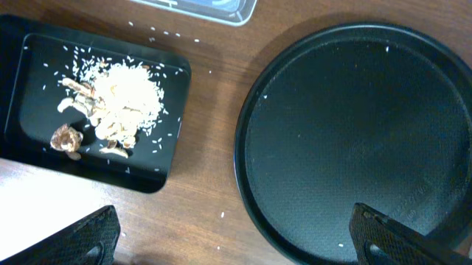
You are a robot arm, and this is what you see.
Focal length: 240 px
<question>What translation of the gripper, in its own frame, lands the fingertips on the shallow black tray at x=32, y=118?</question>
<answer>11.9 inches left, 2.5 inches down, 10.0 inches forward</answer>
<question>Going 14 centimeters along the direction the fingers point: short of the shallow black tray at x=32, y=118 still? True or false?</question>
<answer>true</answer>
